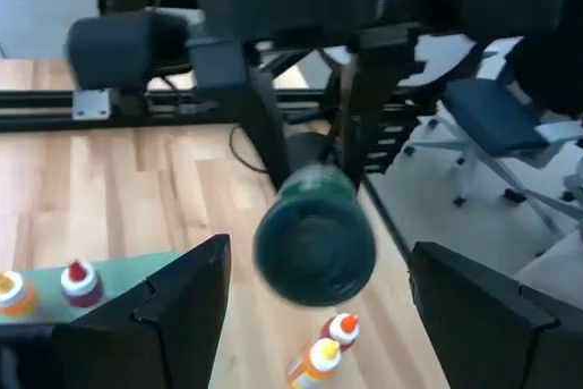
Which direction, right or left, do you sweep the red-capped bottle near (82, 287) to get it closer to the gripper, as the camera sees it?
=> Right.
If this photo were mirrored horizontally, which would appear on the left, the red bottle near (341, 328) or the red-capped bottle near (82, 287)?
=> The red bottle.
